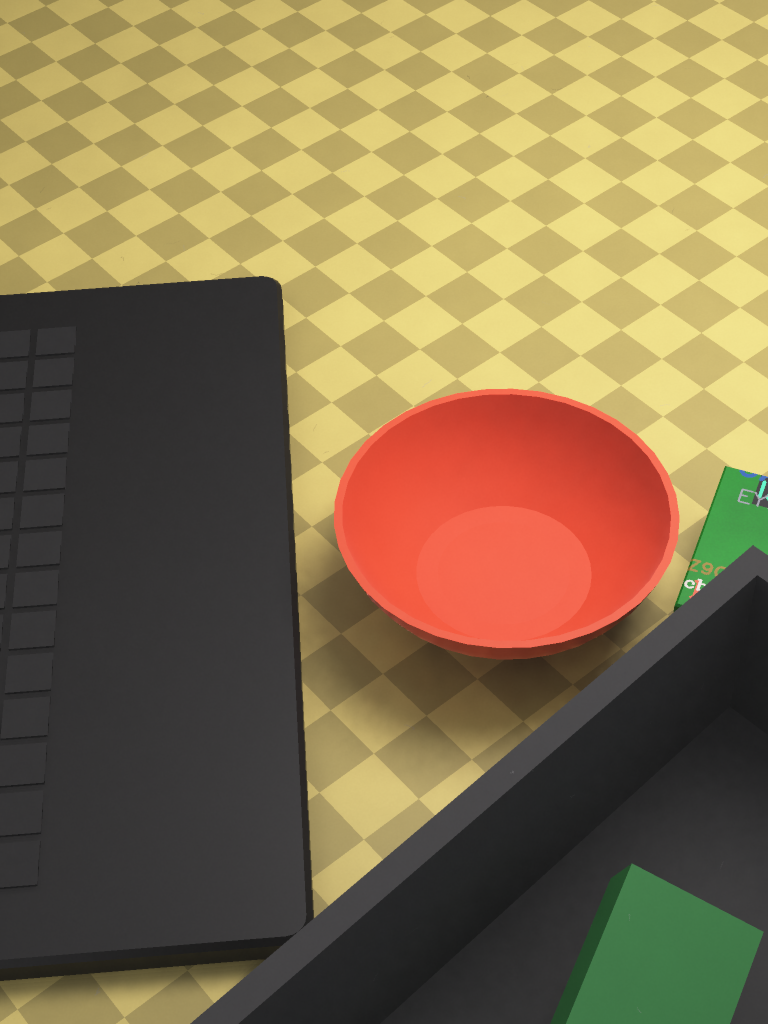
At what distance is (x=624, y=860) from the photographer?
1.797 ft

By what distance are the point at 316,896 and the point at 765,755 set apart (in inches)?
6.25

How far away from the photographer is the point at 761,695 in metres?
0.567

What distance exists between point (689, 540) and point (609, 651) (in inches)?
2.44

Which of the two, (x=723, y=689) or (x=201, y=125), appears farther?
(x=201, y=125)

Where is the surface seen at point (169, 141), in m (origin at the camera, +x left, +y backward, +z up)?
(0.103, -0.816, 0.179)

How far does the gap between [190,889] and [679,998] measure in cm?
15.9

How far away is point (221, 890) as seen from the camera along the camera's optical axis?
535 millimetres

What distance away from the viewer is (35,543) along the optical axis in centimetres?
63.2

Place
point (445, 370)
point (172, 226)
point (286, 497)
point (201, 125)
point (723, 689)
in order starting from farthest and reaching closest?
point (201, 125)
point (172, 226)
point (445, 370)
point (286, 497)
point (723, 689)

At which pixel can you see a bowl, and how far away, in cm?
(506, 522), 64.4 cm

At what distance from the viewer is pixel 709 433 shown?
0.676 meters

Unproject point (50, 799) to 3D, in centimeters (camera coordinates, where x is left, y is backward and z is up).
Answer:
(11.0, -56.0, -9.5)

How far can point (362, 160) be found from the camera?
80.1 cm

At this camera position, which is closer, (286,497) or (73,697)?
(73,697)

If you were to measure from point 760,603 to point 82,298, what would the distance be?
0.333m

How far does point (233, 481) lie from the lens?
65.1 centimetres

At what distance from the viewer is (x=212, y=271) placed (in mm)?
752
